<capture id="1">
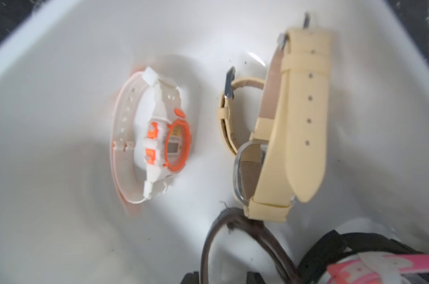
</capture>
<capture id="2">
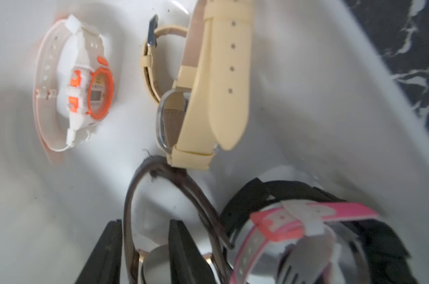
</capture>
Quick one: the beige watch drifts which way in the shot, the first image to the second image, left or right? left
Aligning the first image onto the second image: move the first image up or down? up
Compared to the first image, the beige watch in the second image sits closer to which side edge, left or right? left
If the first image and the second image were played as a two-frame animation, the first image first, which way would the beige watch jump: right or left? left
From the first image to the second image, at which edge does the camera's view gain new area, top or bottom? bottom
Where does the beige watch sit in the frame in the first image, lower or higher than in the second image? lower
